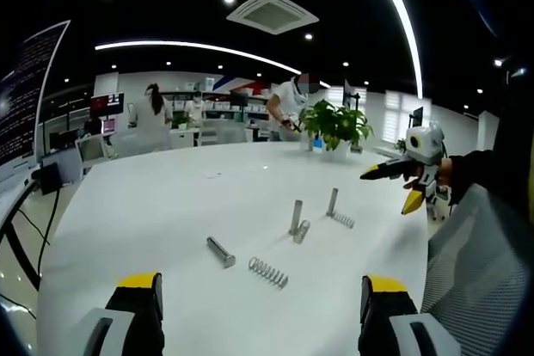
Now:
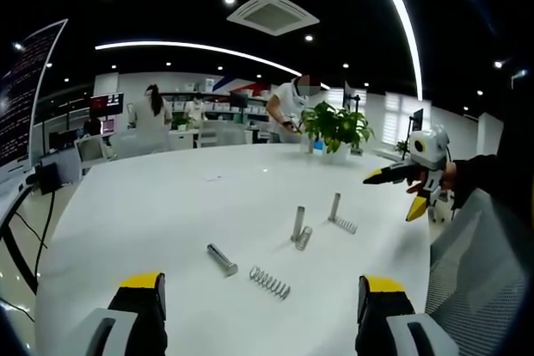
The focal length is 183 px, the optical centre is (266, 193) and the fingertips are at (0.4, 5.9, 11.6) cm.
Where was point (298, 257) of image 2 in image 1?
[296, 250]
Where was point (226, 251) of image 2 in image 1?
[224, 243]
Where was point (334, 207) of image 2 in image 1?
[332, 202]
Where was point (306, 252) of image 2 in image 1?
[304, 245]
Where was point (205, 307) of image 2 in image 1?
[204, 297]
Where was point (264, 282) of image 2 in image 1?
[263, 272]
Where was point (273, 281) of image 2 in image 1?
[272, 271]
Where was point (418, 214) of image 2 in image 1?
[414, 207]
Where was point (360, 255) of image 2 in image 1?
[358, 250]
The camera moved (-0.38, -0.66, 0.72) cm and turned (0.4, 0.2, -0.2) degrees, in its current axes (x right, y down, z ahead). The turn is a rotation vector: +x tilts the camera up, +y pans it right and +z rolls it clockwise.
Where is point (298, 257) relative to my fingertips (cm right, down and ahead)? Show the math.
Match in image 1: (296, 250)
Lens distortion: small
Without the rotation = (296, 250) rotated by (-0.4, -0.2, 0.2) degrees = (295, 251)
Parallax in y = 251 - 257 = -6 px, too small to triangulate
Estimated depth ≈ 24.8 cm
Right of the camera ≈ 4.7 cm
Down from the camera ≈ 9.3 cm
Offset = (right, down, depth) - fingertips = (4.7, 9.3, 24.8) - (0.4, 5.9, 11.6) = (4.3, 3.4, 13.2) cm
Would the fingertips close on that exact spot? no
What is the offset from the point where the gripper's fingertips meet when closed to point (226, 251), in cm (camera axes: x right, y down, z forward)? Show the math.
Match in image 1: (224, 243)
Lens distortion: small
Without the rotation = (224, 243) rotated by (-0.4, -0.2, 0.2) degrees = (223, 244)
Parallax in y = 244 - 251 = -7 px, too small to triangulate
Estimated depth ≈ 24.8 cm
Right of the camera ≈ -5.7 cm
Down from the camera ≈ 8.4 cm
Offset = (right, down, depth) - fingertips = (-5.7, 8.4, 24.8) - (0.4, 5.9, 11.6) = (-6.1, 2.5, 13.2) cm
Would the fingertips close on that exact spot? no
